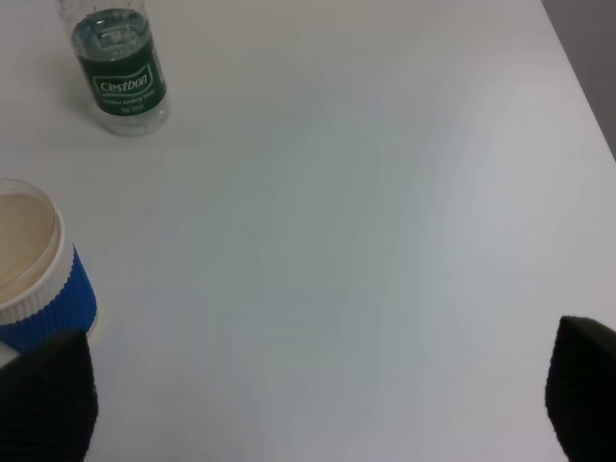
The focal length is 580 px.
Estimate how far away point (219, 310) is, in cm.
36.4
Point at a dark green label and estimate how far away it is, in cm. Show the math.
Pixel: (126, 83)
Endpoints: (92, 90), (160, 70)
Size in pixels = √((160 − 92)² + (90 − 70)²) = 71 px
True size ≈ 5.0 cm
Depth = focal length × true size ÷ size in pixels = 580 × 5.0 ÷ 71 = 40.8 cm
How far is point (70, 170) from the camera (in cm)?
42.5
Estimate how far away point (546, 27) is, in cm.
58.0
